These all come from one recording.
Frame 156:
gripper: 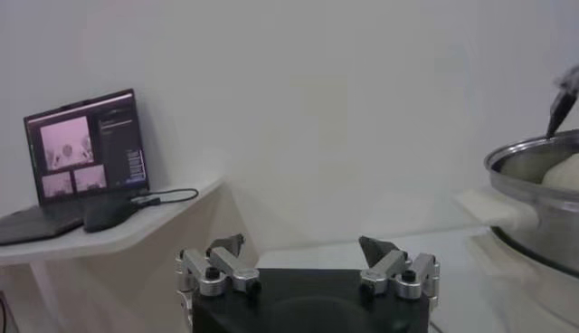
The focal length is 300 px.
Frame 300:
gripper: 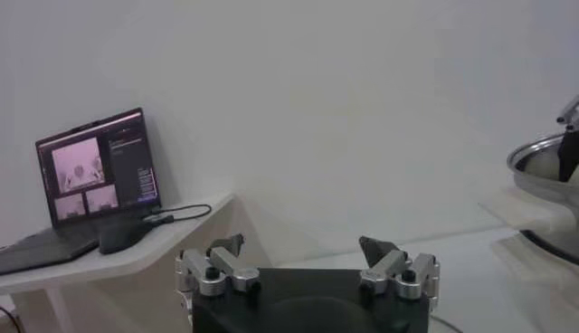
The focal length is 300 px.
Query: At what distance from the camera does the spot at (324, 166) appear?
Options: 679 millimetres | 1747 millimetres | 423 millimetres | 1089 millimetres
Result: 679 millimetres
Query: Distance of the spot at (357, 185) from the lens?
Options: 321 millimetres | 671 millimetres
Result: 671 millimetres
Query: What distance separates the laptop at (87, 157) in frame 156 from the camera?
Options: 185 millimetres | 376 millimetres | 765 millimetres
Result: 765 millimetres
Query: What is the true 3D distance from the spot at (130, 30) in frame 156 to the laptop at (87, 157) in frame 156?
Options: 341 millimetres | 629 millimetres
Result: 341 millimetres
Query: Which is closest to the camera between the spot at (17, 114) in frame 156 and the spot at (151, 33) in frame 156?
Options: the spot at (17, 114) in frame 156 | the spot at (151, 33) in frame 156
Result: the spot at (151, 33) in frame 156
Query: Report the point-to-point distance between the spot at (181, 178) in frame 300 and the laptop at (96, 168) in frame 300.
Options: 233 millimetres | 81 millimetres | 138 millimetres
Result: 233 millimetres
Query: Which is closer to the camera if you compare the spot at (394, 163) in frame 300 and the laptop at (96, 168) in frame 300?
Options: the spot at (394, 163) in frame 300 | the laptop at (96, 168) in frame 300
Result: the spot at (394, 163) in frame 300
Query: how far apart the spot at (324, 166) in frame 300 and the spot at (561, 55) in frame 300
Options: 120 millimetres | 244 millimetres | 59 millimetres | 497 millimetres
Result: 497 millimetres
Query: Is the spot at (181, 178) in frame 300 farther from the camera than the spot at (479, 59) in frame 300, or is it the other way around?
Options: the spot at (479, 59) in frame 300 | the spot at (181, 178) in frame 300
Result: the spot at (181, 178) in frame 300
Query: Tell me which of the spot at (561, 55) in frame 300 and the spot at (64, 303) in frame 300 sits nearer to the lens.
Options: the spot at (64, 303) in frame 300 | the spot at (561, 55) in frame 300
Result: the spot at (561, 55) in frame 300
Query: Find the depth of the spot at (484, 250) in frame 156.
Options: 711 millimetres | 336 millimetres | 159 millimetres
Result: 336 millimetres
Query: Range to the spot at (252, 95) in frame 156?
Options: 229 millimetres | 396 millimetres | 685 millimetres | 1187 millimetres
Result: 685 millimetres
